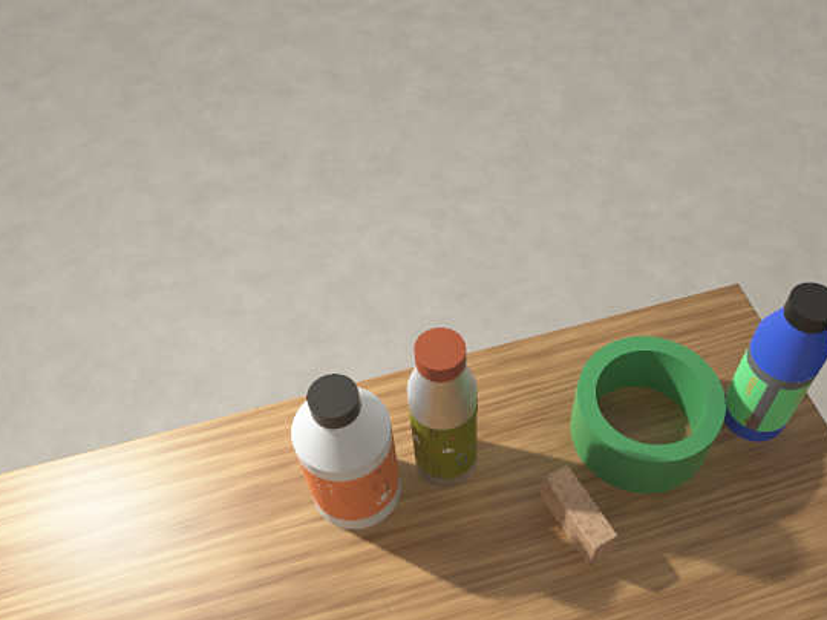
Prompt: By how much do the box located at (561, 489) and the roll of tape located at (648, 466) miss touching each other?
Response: about 2 centimetres

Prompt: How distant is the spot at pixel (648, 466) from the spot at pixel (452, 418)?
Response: about 14 centimetres

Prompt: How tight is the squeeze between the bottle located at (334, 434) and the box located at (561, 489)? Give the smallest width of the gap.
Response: about 10 centimetres

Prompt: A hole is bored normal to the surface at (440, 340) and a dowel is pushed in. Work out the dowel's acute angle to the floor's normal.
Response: about 0°

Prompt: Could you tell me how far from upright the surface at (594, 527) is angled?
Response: about 90°

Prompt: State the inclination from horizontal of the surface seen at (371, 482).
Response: about 90°

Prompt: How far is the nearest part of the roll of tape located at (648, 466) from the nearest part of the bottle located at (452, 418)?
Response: about 7 centimetres

